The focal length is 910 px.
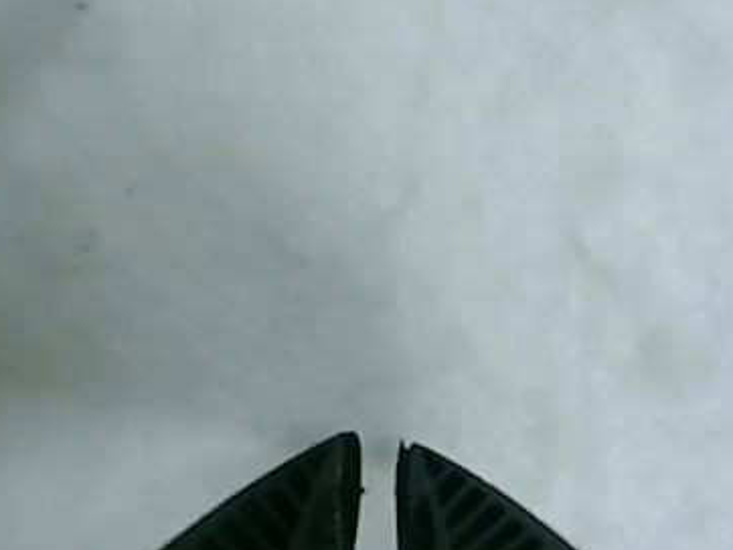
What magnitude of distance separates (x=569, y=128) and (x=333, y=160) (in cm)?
3.2

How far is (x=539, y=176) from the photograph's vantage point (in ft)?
0.405

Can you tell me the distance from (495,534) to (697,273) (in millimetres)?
48

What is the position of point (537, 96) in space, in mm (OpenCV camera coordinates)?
(22, -23, 120)

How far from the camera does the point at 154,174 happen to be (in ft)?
0.422

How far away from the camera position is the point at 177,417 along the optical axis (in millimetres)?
140

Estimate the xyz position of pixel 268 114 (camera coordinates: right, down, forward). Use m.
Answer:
(-0.013, -0.021, 0.125)

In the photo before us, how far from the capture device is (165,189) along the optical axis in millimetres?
129

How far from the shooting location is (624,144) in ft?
0.397

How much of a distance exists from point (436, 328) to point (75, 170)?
0.054m

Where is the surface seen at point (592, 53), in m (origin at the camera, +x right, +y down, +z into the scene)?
(0.029, -0.028, 0.118)

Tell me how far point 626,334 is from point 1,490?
101 mm

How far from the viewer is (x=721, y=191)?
122mm

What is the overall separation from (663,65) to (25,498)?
115mm

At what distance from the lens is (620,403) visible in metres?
0.133

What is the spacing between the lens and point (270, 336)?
0.134 meters

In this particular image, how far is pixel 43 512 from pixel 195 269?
1.94 inches

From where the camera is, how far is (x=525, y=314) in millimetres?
130
